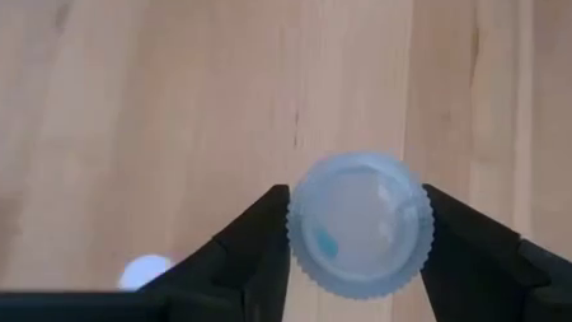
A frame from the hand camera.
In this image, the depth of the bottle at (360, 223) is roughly 89 mm.
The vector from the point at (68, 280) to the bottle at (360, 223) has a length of 231 mm.
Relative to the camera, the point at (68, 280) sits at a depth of 257 mm.
